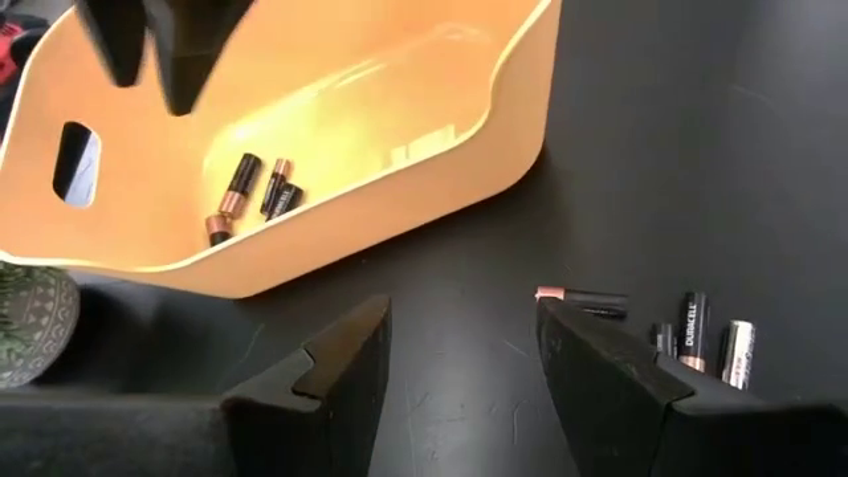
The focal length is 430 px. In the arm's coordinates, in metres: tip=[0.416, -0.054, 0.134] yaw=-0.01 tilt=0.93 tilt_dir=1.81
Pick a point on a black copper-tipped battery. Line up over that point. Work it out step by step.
Black copper-tipped battery: pixel (278, 179)
Where the gripper would land: (532, 408)
Gap right in the image ≈ -0.159 m
Gap up in the image ≈ 0.162 m
Image right, in the arm's axes = (cos(yaw), sin(yaw)) = (cos(-0.01), sin(-0.01)) = (1.000, -0.010)
Image up, in the arm's axes = (-sin(yaw), cos(yaw)) = (0.010, 1.000)
Move = gap right × image right + gap up × image up = -0.159 × (1.000, -0.010) + 0.162 × (0.010, 1.000) = (-0.157, 0.164) m
Goal = tip + move = (0.416, -0.054) + (-0.157, 0.164) = (0.259, 0.110) m
Distance to move = √((-0.157)² + 0.164²) = 0.227 m
Lined up before moving (within 0.02 m)? 0.227 ≥ 0.02, so no
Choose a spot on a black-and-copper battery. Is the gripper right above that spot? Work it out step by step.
Black-and-copper battery: pixel (696, 305)
Where the gripper would land: (532, 408)
Gap right in the image ≈ 0.084 m
Gap up in the image ≈ 0.039 m
Image right, in the arm's axes = (cos(yaw), sin(yaw)) = (cos(-0.01), sin(-0.01)) = (1.000, -0.010)
Image up, in the arm's axes = (-sin(yaw), cos(yaw)) = (0.010, 1.000)
Move = gap right × image right + gap up × image up = 0.084 × (1.000, -0.010) + 0.039 × (0.010, 1.000) = (0.084, 0.038) m
Goal = tip + move = (0.416, -0.054) + (0.084, 0.038) = (0.500, -0.016) m
Distance to move = √(0.084² + 0.038²) = 0.092 m
Lined up (within 0.02 m)? 0.092 ≥ 0.02, so no
